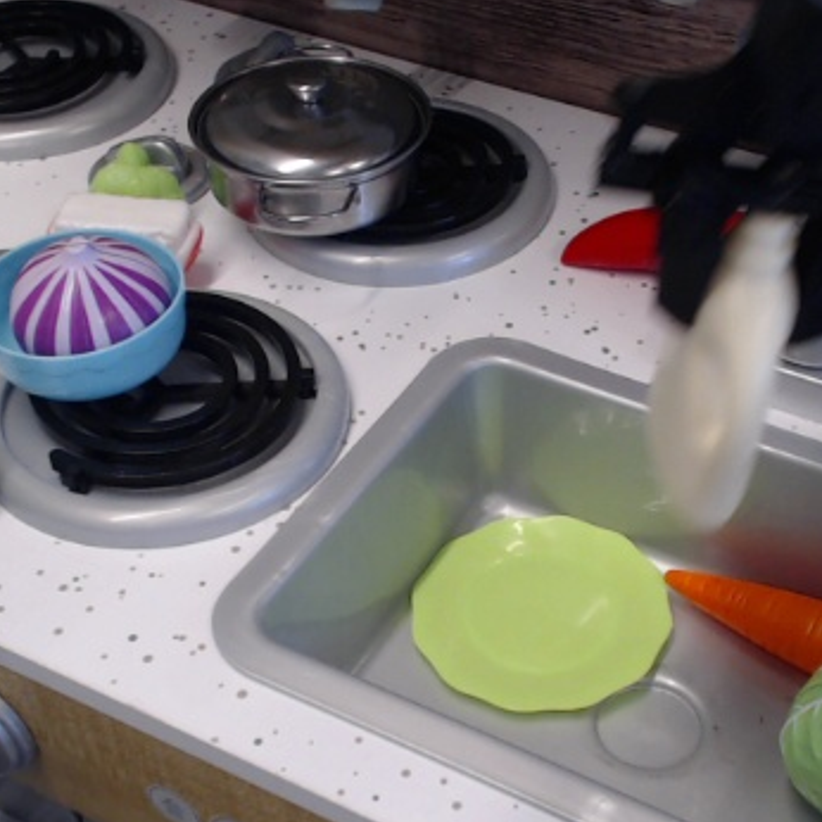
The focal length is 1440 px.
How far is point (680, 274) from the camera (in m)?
0.395
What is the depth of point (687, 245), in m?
0.386
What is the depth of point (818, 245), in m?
0.410
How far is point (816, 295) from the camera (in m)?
0.408
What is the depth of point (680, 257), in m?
0.389
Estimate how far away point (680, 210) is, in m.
0.377
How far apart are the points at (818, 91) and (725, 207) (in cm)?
3.9
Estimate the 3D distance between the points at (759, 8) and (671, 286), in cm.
7.5
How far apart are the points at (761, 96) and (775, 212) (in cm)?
3.3
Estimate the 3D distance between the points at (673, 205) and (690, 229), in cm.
0.8
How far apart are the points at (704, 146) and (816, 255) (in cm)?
5.6
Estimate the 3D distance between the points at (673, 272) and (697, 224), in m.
0.018
